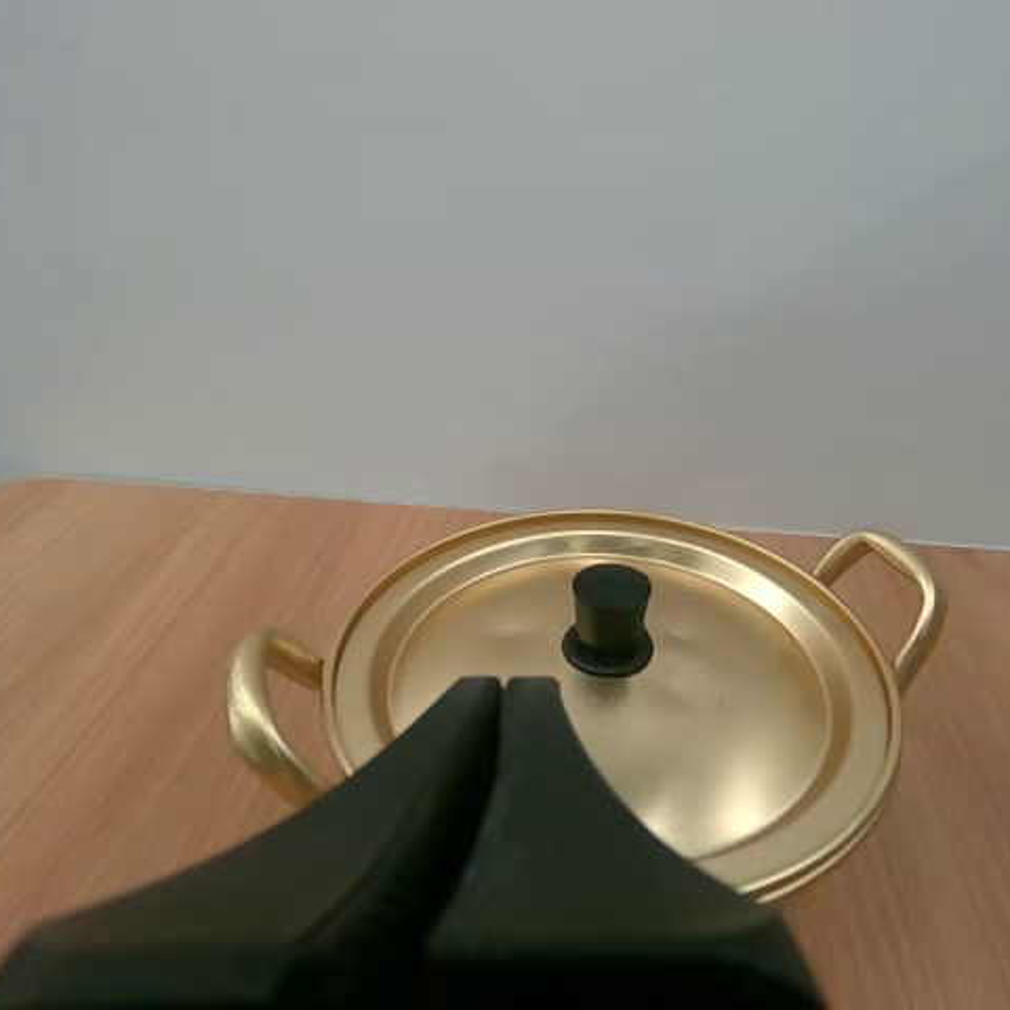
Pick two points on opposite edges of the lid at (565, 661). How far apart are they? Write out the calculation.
Physical size ≈ 15.5 cm
Opposite edges: (365, 600), (894, 761)
Size in the image = √((894 - 365)² + (761 - 600)²) = 553 px
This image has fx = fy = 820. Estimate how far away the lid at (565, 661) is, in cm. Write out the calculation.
Distance from the camera = focal length × physical size / size in the image = 820 × 15.5 / 553 = 23.0 cm
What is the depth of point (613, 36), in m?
0.326
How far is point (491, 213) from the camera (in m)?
0.365
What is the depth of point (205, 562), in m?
0.389
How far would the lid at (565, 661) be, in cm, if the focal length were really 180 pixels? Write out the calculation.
Distance from the camera = focal length × physical size / size in the image = 180 × 15.5 / 553 = 5.0 cm
